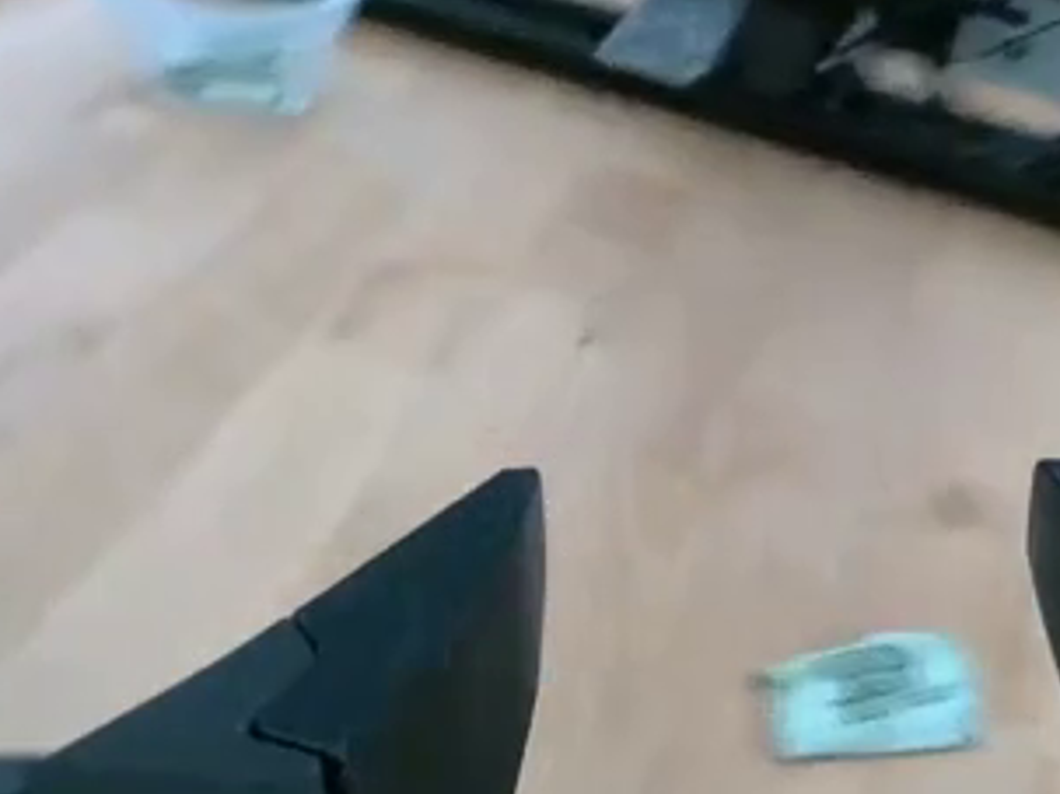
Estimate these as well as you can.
- Teleop here, how wide is the lone packet seen at x=872, y=697 so I can set the jaws in cm?
- roughly 3.0 centimetres
